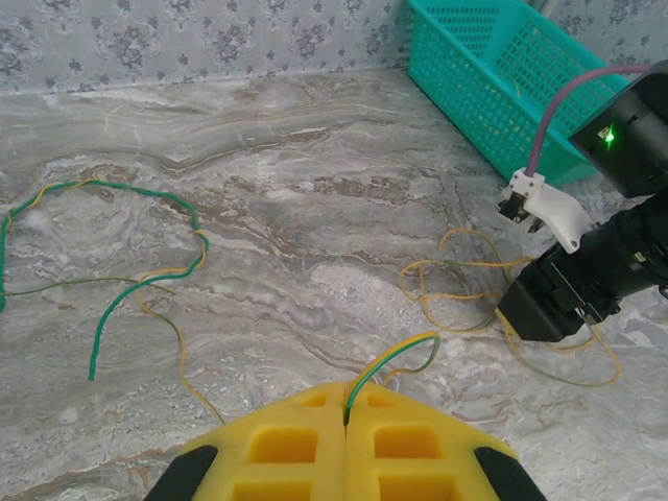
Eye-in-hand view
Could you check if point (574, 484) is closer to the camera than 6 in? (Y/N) N.
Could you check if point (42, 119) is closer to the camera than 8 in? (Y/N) N.
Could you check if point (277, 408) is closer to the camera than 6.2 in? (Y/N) Y.
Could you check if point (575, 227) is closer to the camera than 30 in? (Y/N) Y.
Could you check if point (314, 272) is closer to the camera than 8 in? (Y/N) N.
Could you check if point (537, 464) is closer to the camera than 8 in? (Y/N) N.
